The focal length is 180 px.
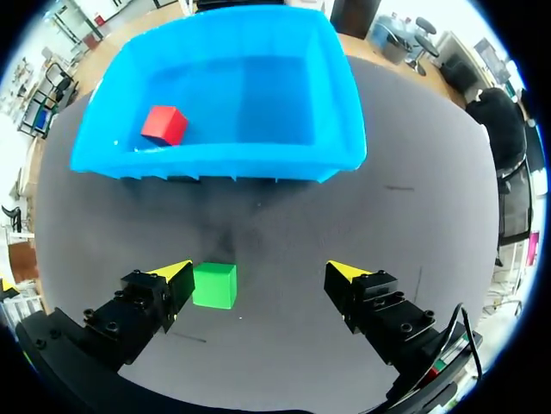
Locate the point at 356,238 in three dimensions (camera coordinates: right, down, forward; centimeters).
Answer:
(8.2, 3.3, 14.7)

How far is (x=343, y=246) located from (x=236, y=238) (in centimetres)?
9.4

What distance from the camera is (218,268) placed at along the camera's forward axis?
133 millimetres

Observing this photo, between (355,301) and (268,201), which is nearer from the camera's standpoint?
(355,301)

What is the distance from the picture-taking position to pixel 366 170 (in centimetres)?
15.3

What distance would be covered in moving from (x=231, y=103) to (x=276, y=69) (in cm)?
6.9

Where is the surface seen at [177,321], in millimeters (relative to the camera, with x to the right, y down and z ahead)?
(-92, 125, 143)

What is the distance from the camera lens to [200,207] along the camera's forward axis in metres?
0.156

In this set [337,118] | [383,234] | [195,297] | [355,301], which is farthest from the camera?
[383,234]

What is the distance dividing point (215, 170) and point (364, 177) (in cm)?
13.1

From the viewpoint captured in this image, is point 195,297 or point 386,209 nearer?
point 195,297

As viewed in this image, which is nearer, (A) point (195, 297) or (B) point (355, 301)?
(B) point (355, 301)

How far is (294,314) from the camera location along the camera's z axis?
14.2cm

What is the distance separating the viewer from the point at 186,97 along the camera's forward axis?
16.4cm

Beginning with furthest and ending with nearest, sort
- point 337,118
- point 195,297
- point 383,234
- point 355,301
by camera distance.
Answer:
1. point 383,234
2. point 195,297
3. point 337,118
4. point 355,301

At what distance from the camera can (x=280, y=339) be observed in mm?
139

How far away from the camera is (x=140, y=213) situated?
15.8 centimetres

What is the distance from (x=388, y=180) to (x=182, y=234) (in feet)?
0.673

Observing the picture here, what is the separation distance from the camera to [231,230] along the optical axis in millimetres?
152

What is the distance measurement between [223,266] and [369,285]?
0.110 metres

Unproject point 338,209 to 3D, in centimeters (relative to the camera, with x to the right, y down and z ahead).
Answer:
(6.4, 0.7, 15.1)

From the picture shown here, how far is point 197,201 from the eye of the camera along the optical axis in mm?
156

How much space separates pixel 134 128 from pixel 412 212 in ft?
1.070
